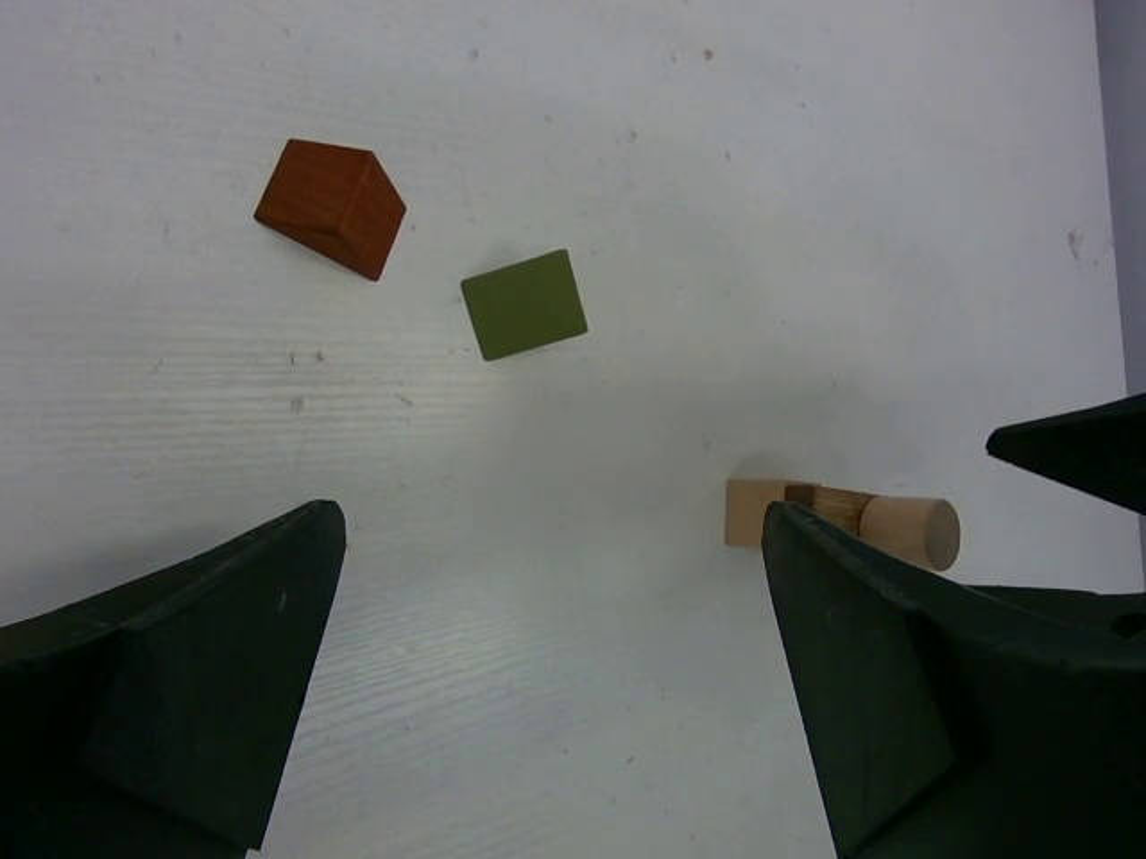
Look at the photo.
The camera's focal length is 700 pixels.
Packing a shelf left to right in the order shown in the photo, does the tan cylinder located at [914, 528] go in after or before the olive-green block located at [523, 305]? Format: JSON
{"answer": "after"}
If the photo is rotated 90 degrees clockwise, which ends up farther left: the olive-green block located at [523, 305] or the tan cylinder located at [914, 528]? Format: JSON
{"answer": "the tan cylinder"}
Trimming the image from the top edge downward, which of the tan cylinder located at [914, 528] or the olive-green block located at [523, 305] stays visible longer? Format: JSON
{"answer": "the tan cylinder"}
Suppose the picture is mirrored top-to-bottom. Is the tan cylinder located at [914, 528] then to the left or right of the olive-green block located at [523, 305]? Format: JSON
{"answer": "right"}
